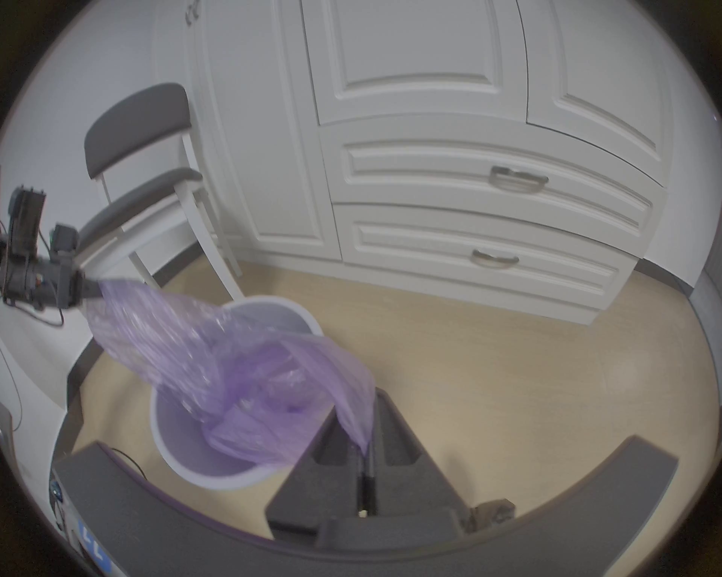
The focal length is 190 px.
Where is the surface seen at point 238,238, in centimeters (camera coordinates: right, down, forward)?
(-50.3, -21.1, 71.0)

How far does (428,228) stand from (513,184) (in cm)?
19.8

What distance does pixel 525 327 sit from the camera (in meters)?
0.419

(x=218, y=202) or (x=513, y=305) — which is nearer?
(x=513, y=305)

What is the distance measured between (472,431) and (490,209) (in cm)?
42.4

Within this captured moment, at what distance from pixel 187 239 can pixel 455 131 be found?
1320 millimetres

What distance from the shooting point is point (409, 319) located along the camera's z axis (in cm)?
49.6

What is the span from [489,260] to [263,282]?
72.9 centimetres

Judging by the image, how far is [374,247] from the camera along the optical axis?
0.506 metres

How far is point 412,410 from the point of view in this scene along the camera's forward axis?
0.329m

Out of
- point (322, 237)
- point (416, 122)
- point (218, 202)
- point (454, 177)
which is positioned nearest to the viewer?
point (416, 122)

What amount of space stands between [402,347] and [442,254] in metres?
0.240

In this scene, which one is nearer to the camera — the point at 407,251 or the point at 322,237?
the point at 407,251

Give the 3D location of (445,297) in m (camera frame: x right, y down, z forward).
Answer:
(0.244, 0.023, 0.533)

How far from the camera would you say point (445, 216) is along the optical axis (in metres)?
0.376

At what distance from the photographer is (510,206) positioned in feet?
0.981

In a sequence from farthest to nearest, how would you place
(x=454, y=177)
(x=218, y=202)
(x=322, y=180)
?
(x=218, y=202) > (x=322, y=180) > (x=454, y=177)

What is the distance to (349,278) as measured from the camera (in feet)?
2.058

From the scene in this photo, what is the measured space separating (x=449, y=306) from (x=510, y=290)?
0.171 m

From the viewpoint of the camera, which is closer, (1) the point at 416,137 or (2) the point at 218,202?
(1) the point at 416,137

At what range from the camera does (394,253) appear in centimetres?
49.1

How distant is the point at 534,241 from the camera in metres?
0.320

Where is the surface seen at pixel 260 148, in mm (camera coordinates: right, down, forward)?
(-267, -375, 410)
